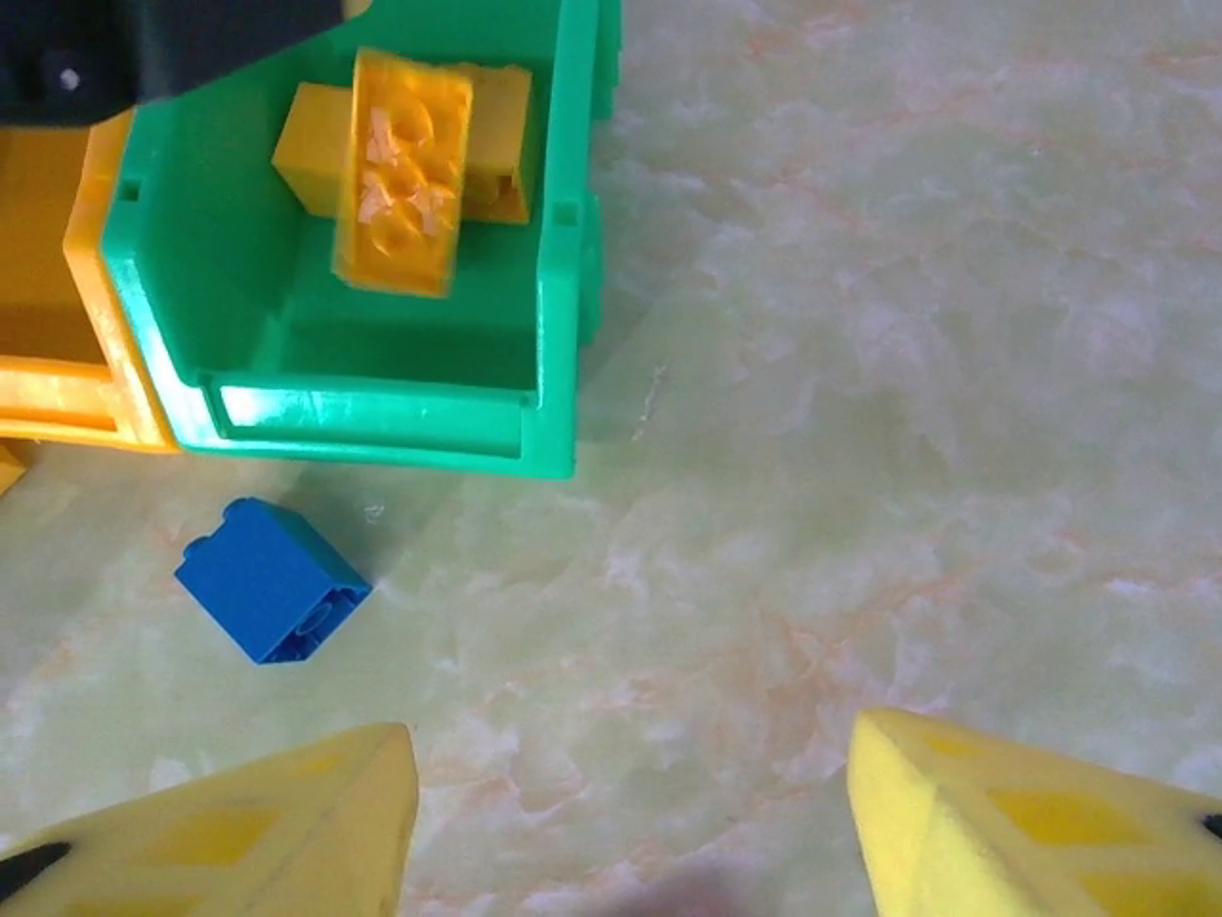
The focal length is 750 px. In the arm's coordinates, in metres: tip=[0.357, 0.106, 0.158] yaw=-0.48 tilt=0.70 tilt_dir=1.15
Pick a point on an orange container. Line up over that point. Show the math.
Orange container: at (73, 377)
Going straight down, the gripper lands at: (650, 696)
Offset right in the image ~ -0.165 m
Offset up in the image ~ 0.093 m
Image right, in the arm's axes = (cos(yaw), sin(yaw)) = (cos(-0.48), sin(-0.48)) = (0.887, -0.462)
Image up, in the arm's axes = (-sin(yaw), cos(yaw)) = (0.462, 0.887)
Move = offset right * image right + offset up * image up = -0.165 * (0.887, -0.462) + 0.093 * (0.462, 0.887) = (-0.103, 0.159) m
Target = tip + move = (0.357, 0.106) + (-0.103, 0.159) = (0.254, 0.265) m
Length of the move = sqrt((-0.103)**2 + 0.159**2) = 0.189 m
Already lined up (within 0.02 m)? 0.189 >= 0.02, so no
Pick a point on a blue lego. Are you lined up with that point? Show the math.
Blue lego: at (264, 574)
Going straight down, the gripper lands at: (650, 696)
Offset right in the image ~ -0.109 m
Offset up in the image ~ 0.037 m
Image right, in the arm's axes = (cos(yaw), sin(yaw)) = (cos(-0.48), sin(-0.48)) = (0.887, -0.462)
Image up, in the arm's axes = (-sin(yaw), cos(yaw)) = (0.462, 0.887)
Move = offset right * image right + offset up * image up = -0.109 * (0.887, -0.462) + 0.037 * (0.462, 0.887) = (-0.080, 0.083) m
Target = tip + move = (0.357, 0.106) + (-0.080, 0.083) = (0.277, 0.189) m
Length of the move = sqrt((-0.080)**2 + 0.083**2) = 0.115 m
Lined up (within 0.02 m)? 0.115 >= 0.02, so no
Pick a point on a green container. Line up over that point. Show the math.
Green container: at (358, 383)
Going straight down, the gripper lands at: (650, 696)
Offset right in the image ~ -0.080 m
Offset up in the image ~ 0.089 m
Image right, in the arm's axes = (cos(yaw), sin(yaw)) = (cos(-0.48), sin(-0.48)) = (0.887, -0.462)
Image up, in the arm's axes = (-sin(yaw), cos(yaw)) = (0.462, 0.887)
Move = offset right * image right + offset up * image up = -0.080 * (0.887, -0.462) + 0.089 * (0.462, 0.887) = (-0.030, 0.116) m
Target = tip + move = (0.357, 0.106) + (-0.030, 0.116) = (0.327, 0.222) m
Length of the move = sqrt((-0.030)**2 + 0.116**2) = 0.120 m
Already lined up (within 0.02 m)? 0.120 >= 0.02, so no
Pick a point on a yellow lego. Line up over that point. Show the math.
Yellow lego: at (401, 191)
Going straight down, the gripper lands at: (650, 696)
Offset right in the image ~ -0.069 m
Offset up in the image ~ 0.148 m
Image right, in the arm's axes = (cos(yaw), sin(yaw)) = (cos(-0.48), sin(-0.48)) = (0.887, -0.462)
Image up, in the arm's axes = (-sin(yaw), cos(yaw)) = (0.462, 0.887)
Move = offset right * image right + offset up * image up = -0.069 * (0.887, -0.462) + 0.148 * (0.462, 0.887) = (0.007, 0.163) m
Target = tip + move = (0.357, 0.106) + (0.007, 0.163) = (0.364, 0.269) m
Length of the move = sqrt(0.007**2 + 0.163**2) = 0.163 m
Already lined up (within 0.02 m)? 0.163 >= 0.02, so no
